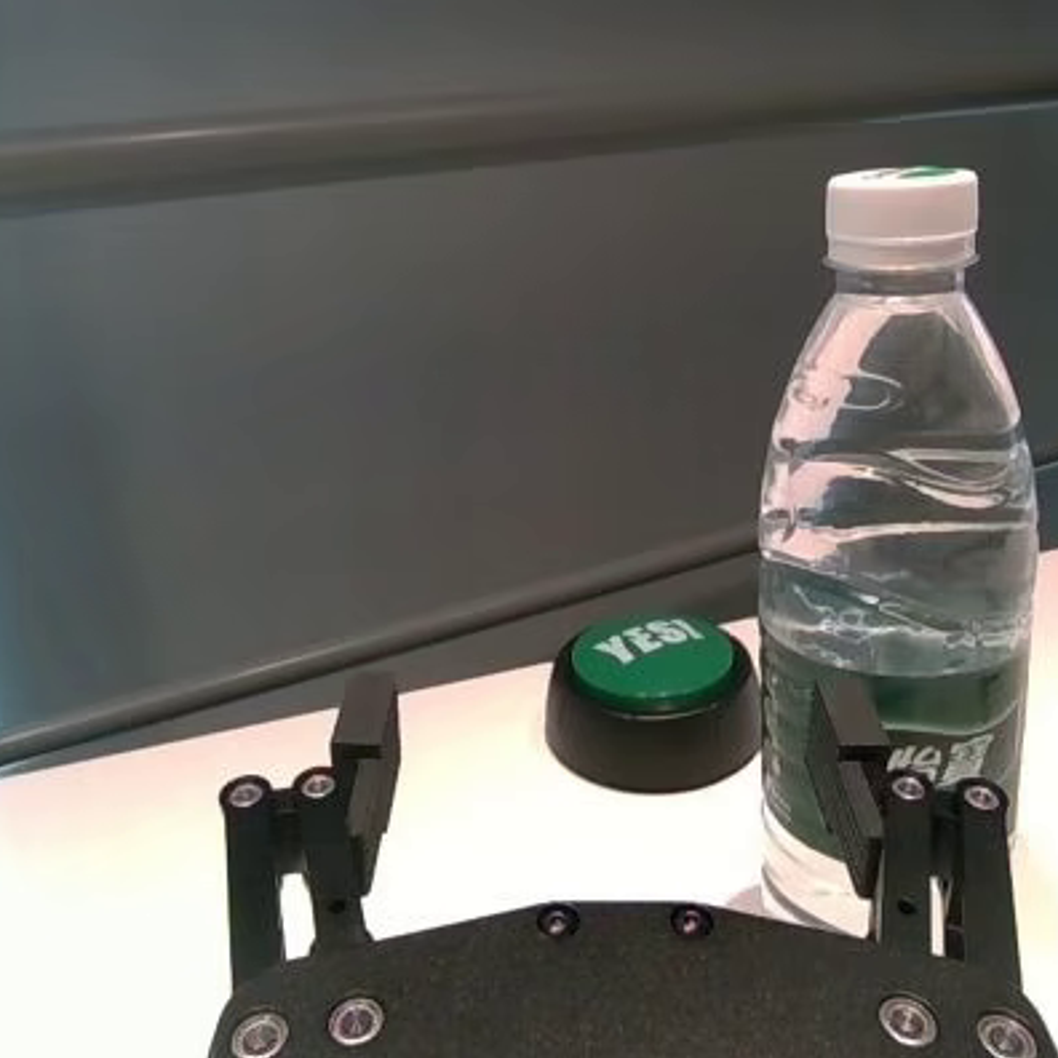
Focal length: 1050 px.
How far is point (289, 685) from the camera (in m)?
0.728
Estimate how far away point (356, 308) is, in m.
0.904
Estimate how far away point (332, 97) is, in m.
0.848
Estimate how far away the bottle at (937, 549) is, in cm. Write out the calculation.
Physical span ≈ 5.9 cm
Edge pixels: (760, 549), (1035, 549)
Span in the image = 1035 − 760 = 275 px
Depth = focal length × physical span / span in the image = 1050 × 5.9 / 275 = 22.5 cm
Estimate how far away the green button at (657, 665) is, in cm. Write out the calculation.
Physical span ≈ 6.0 cm
Edge pixels: (573, 665), (730, 665)
Span in the image = 730 − 573 = 157 px
Depth = focal length × physical span / span in the image = 1050 × 6.0 / 157 = 40.1 cm
